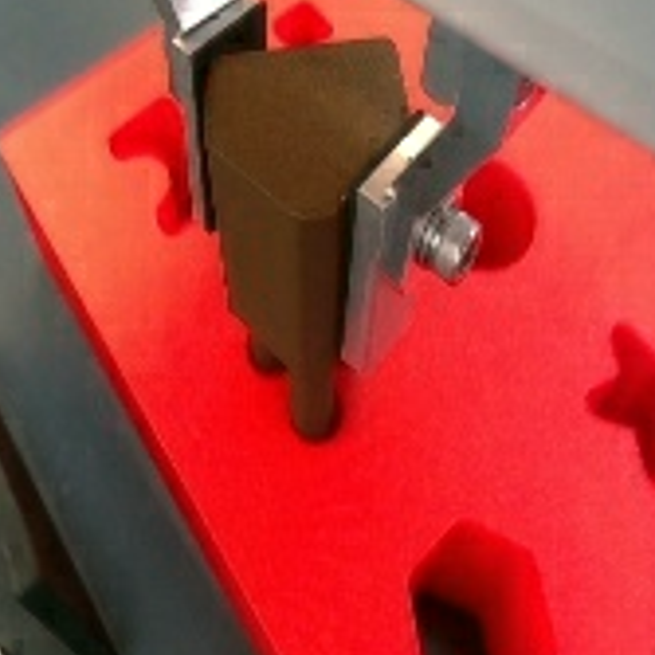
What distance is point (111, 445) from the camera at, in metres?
0.21 m.
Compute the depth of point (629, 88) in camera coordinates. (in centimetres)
7 cm.
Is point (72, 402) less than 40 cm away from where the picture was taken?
Yep.
